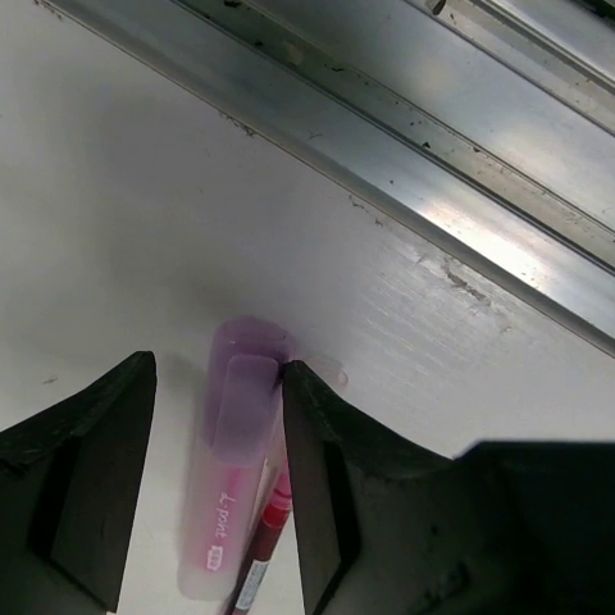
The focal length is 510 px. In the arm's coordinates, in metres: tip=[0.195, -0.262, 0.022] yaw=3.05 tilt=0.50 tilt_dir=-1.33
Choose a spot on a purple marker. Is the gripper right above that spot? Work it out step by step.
Purple marker: at (235, 474)
Going straight down, the gripper lands at: (222, 355)
Offset right in the image ≈ 0.005 m
Offset up in the image ≈ -0.038 m
Image right, in the arm's axes = (cos(yaw), sin(yaw)) = (cos(3.05), sin(3.05)) = (-0.996, 0.091)
Image up, in the arm's axes = (-sin(yaw), cos(yaw)) = (-0.091, -0.996)
Move = offset right * image right + offset up * image up = 0.005 * (-0.996, 0.091) + (-0.038) * (-0.091, -0.996) = (-0.002, 0.038) m
New position = tip + move = (0.195, -0.262) + (-0.002, 0.038) = (0.193, -0.224) m
Length of the move = sqrt((-0.002)^2 + 0.038^2) = 0.038 m
Lined up (within 0.02 m)? 0.038 >= 0.02, so no
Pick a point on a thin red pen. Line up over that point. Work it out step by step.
Thin red pen: at (260, 569)
Going straight down, the gripper lands at: (222, 355)
Offset right in the image ≈ 0.014 m
Offset up in the image ≈ -0.090 m
Image right, in the arm's axes = (cos(yaw), sin(yaw)) = (cos(3.05), sin(3.05)) = (-0.996, 0.091)
Image up, in the arm's axes = (-sin(yaw), cos(yaw)) = (-0.091, -0.996)
Move = offset right * image right + offset up * image up = 0.014 * (-0.996, 0.091) + (-0.090) * (-0.091, -0.996) = (-0.006, 0.091) m
New position = tip + move = (0.195, -0.262) + (-0.006, 0.091) = (0.189, -0.171) m
Length of the move = sqrt((-0.006)^2 + 0.091^2) = 0.091 m
Lined up already (within 0.02 m)? 0.091 >= 0.02, so no
